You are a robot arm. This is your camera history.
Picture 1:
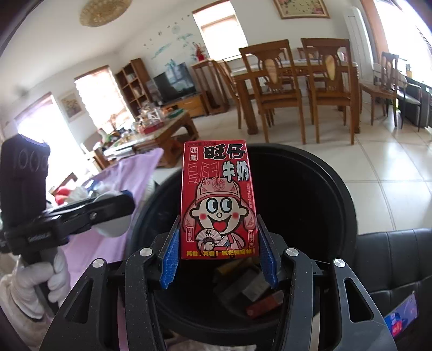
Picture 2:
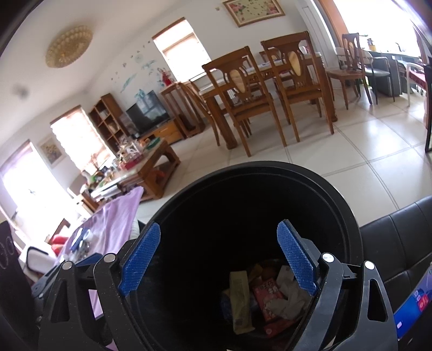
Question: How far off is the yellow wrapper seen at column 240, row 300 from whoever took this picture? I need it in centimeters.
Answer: 28.1

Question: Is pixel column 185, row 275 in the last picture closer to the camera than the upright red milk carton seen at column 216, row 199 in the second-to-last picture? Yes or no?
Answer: No

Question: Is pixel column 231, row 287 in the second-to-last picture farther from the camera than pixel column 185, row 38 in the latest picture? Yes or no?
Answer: No

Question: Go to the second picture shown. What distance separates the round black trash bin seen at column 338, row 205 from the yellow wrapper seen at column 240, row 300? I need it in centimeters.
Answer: 27.5

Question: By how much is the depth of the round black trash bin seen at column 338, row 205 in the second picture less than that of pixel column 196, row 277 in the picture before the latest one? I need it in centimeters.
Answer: 15.3

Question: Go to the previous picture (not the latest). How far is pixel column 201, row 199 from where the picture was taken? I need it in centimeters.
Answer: 11.6

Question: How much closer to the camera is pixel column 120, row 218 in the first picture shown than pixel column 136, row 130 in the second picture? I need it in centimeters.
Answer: 347.1

